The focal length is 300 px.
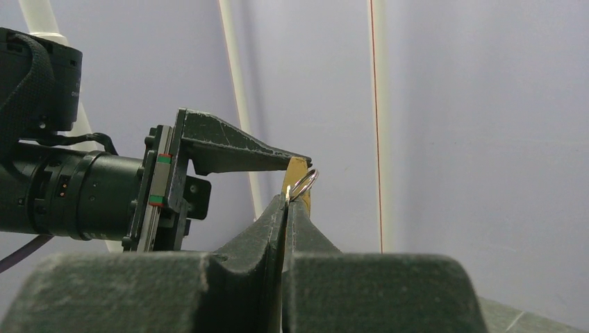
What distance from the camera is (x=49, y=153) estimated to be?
0.184m

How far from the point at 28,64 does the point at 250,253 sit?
18.1cm

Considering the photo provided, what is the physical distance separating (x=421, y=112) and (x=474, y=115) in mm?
84

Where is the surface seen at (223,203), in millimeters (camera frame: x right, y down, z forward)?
(-205, 103, 805)

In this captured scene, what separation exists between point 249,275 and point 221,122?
15.3 centimetres

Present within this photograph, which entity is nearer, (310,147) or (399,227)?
(399,227)

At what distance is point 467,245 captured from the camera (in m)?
0.548

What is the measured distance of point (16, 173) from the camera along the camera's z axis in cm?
17.2

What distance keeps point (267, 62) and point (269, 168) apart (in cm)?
57.8

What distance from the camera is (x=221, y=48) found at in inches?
28.51

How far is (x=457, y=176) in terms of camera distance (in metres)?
0.527

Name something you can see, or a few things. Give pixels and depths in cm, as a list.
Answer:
- padlock (297, 168): 17.8 cm

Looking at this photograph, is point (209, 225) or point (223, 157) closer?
point (223, 157)

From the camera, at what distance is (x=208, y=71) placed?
707mm

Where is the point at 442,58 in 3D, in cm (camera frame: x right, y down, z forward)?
(23.5, -17.5, 49.3)

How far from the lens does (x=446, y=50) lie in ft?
1.594

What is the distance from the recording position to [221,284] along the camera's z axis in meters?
0.040

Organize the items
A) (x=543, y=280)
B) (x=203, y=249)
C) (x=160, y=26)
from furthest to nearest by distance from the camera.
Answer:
1. (x=203, y=249)
2. (x=160, y=26)
3. (x=543, y=280)
